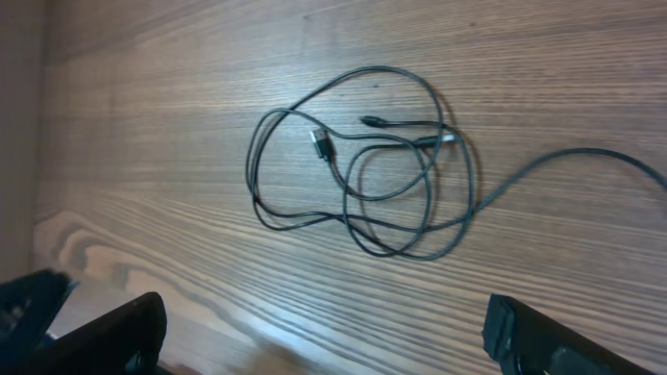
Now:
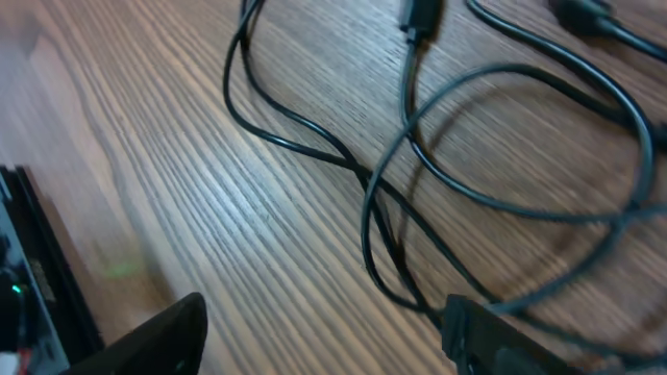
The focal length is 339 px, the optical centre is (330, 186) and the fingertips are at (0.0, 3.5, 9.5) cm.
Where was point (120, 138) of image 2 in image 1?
[212, 290]
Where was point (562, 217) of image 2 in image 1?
[411, 185]
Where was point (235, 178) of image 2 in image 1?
[288, 263]
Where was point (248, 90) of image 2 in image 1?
[271, 219]
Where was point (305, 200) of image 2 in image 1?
[326, 248]
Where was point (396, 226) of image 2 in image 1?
[367, 230]
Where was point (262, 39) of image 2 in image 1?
[265, 194]
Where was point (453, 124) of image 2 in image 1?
[362, 179]
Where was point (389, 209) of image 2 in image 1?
[359, 225]
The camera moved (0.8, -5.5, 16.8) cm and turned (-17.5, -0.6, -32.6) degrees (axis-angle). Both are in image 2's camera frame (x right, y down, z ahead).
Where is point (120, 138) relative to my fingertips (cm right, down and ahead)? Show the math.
Same point in image 1: (212, 290)
Lens distortion: small
With the camera's turn undone = (212, 290) rotated by (17.5, 0.6, 32.6) degrees = (209, 112)
Parallax in x = 209 - 120 = 89 px
Pixels from centre = 209 - 330 = -121 px
Depth = (focal length * move right - pixels from centre * move ahead) / parallax = (339 * 0.8 - (-121) * 16.8) / 89 = (271.2 - (-2032.8)) / 89 = 2304 / 89 = 25.9 cm
Right of the camera = (x - centre x) * depth / focal length = (120 - 330) * 25.9 / 339 = -16.0 cm
Down from the camera = (y - centre y) * depth / focal length = (138 - 186) * 25.9 / 339 = -3.7 cm
From the fingertips = (right, down, depth) - fingertips = (-16.0, -3.7, 25.9) - (0.0, 3.5, 9.5) = (-16.0, -7.2, 16.4) cm
Is that point where the fingertips would close? no
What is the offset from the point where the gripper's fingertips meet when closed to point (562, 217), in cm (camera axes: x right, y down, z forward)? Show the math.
Same point in image 1: (411, 185)
Lens distortion: small
With the camera's turn undone = (411, 185) rotated by (17.5, 0.6, 32.6) degrees = (434, 131)
Parallax in x = 434 - 562 = -128 px
Pixels from centre = 434 - 330 = 104 px
Depth = (focal length * move right - pixels from centre * move ahead) / parallax = (339 * 0.8 - 104 * 16.8) / (-128) = (271.2 - 1747.2) / (-128) = -1476 / (-128) = 11.5 cm
Right of the camera = (x - centre x) * depth / focal length = (562 - 330) * 11.5 / 339 = 7.9 cm
Down from the camera = (y - centre y) * depth / focal length = (217 - 186) * 11.5 / 339 = 1.1 cm
From the fingertips = (right, down, depth) - fingertips = (7.9, 1.1, 11.5) - (0.0, 3.5, 9.5) = (7.9, -2.4, 2.0) cm
Is that point where the fingertips would close? no
